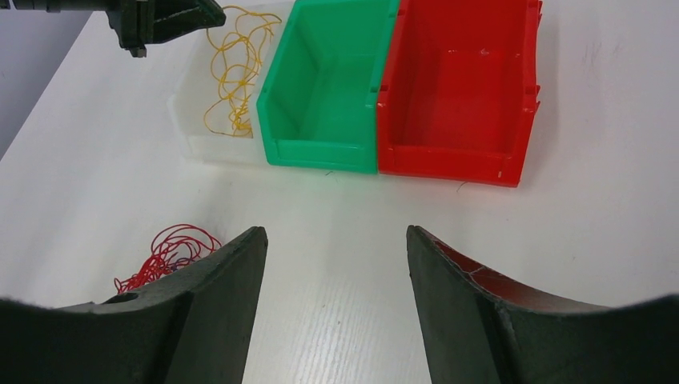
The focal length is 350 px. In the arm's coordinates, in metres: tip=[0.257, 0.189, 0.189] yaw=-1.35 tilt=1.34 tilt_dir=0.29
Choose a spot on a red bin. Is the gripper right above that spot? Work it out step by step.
Red bin: pixel (458, 103)
Where the gripper would land: (400, 294)
Offset right in the image ≈ 0.076 m
Offset up in the image ≈ 0.188 m
Image right, in the arm's axes = (cos(yaw), sin(yaw)) = (cos(-1.35), sin(-1.35)) = (0.219, -0.976)
Image up, in the arm's axes = (-sin(yaw), cos(yaw)) = (0.976, 0.219)
Move = offset right · image right + offset up · image up = 0.076 · (0.219, -0.976) + 0.188 · (0.976, 0.219) = (0.200, -0.033) m
Target = tip + move = (0.257, 0.189) + (0.200, -0.033) = (0.457, 0.156) m
Distance to move = √(0.200² + (-0.033)²) = 0.203 m
Lined up (within 0.02 m)? 0.203 ≥ 0.02, so no
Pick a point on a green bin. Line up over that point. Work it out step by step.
Green bin: pixel (317, 102)
Where the gripper would land: (400, 294)
Offset right in the image ≈ -0.079 m
Offset up in the image ≈ 0.228 m
Image right, in the arm's axes = (cos(yaw), sin(yaw)) = (cos(-1.35), sin(-1.35)) = (0.219, -0.976)
Image up, in the arm's axes = (-sin(yaw), cos(yaw)) = (0.976, 0.219)
Move = offset right · image right + offset up · image up = -0.079 · (0.219, -0.976) + 0.228 · (0.976, 0.219) = (0.205, 0.127) m
Target = tip + move = (0.257, 0.189) + (0.205, 0.127) = (0.462, 0.316) m
Distance to move = √(0.205² + 0.127²) = 0.241 m
Lined up before the move (within 0.02 m)? 0.241 ≥ 0.02, so no
